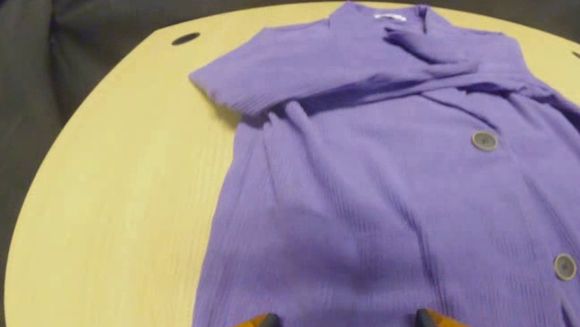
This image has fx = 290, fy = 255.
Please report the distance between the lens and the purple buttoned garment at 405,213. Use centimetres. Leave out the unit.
18.1
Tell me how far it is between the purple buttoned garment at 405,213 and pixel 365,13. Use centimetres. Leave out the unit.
43.5
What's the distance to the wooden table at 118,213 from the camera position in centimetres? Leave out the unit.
23.2
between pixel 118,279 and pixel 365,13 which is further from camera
pixel 365,13
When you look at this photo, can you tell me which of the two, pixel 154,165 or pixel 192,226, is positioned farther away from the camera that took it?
pixel 154,165
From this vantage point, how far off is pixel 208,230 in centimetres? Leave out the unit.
20.4
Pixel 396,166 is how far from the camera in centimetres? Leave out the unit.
21.3
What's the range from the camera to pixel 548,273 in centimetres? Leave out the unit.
12.3
